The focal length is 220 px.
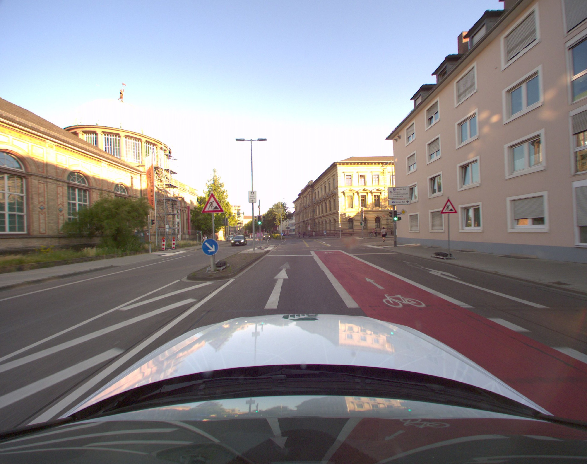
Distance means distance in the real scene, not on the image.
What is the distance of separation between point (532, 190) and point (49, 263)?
2477cm

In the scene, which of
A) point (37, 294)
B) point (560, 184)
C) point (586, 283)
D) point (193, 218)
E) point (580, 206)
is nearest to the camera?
point (586, 283)

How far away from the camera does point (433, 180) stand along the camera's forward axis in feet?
56.2

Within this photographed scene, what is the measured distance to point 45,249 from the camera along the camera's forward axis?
16987mm

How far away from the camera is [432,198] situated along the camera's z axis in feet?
55.4

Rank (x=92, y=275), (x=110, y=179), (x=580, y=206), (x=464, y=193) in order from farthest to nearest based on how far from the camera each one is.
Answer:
(x=110, y=179) → (x=464, y=193) → (x=92, y=275) → (x=580, y=206)

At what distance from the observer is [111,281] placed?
26.4 feet

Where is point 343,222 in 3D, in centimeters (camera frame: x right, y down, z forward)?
(1004, -183, 4802)

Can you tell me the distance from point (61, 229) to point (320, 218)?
169ft

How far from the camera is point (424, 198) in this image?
1807cm

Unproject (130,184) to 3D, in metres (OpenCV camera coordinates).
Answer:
(-20.36, -5.61, 26.72)

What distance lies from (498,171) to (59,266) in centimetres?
2480

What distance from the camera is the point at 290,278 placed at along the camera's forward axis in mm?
7198

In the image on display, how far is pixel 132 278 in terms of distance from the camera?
8.41 metres

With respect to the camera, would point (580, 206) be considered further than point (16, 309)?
Yes

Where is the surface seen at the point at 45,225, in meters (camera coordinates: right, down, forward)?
(-19.99, -0.44, 17.42)

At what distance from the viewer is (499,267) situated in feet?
27.1

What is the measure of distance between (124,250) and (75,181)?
8.79 metres

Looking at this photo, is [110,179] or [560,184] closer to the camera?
[560,184]

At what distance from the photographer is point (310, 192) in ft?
232

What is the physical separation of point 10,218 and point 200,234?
26.3m

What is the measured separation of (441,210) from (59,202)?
2826 centimetres

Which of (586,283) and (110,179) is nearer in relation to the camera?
(586,283)
